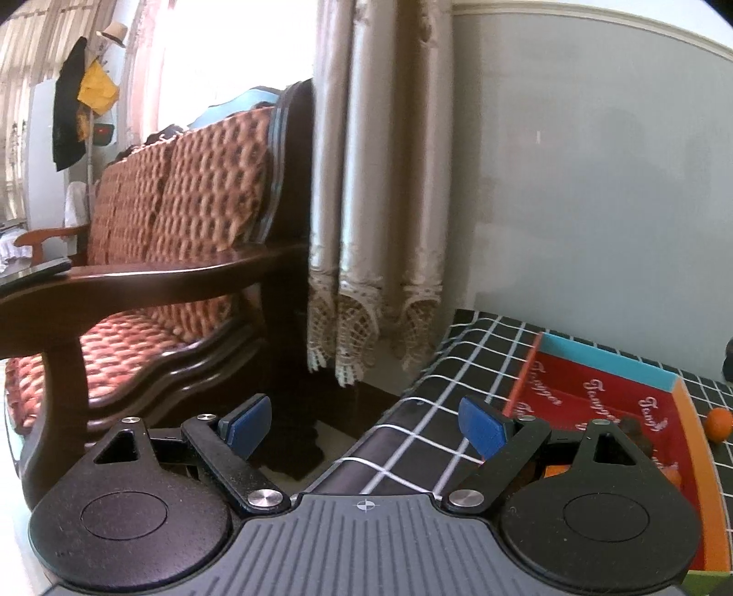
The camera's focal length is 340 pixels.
Prompt: I'd like the distance from the camera to the point at column 140, row 341. Reply in plain English.
Response: Close to 641mm.

Prompt: Range to the point at column 108, row 160? Reply in plain English.
Response: Depth: 1424mm.

Prompt: Length of the straight line joining the point at column 464, row 376 and the point at column 106, row 270? Reply in plain English.
Response: Somewhere around 414mm.

Prompt: Work out how far the point at column 106, row 270 is from the camera's viewpoint. Reply in plain English.
Response: Roughly 307mm from the viewpoint.

Prompt: Quick one: depth of the point at column 611, row 222? Reply in plain English.
Response: The point at column 611, row 222 sits about 393mm away.

Prompt: I want to know how far the point at column 464, row 376 is from the camera. Reply in plain English.
Response: It's roughly 335mm from the lens.

